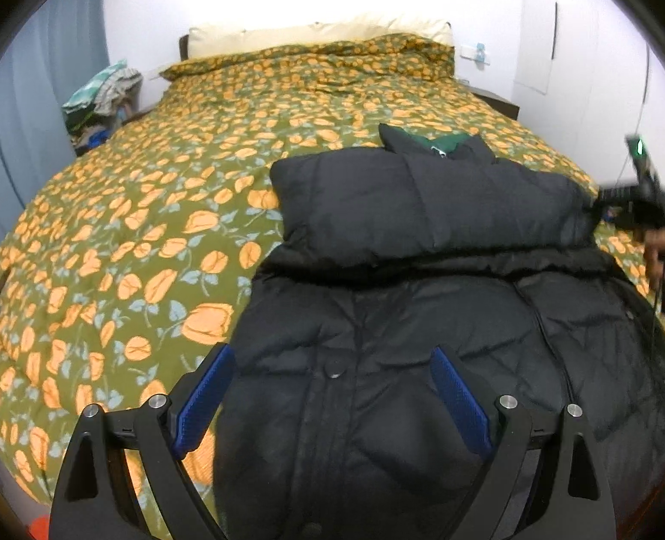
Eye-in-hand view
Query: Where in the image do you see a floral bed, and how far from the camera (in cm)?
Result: (141, 247), 27 cm
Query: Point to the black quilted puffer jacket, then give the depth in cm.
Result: (419, 333), 18 cm
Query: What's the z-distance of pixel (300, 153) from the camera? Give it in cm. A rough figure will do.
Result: The depth is 41 cm.
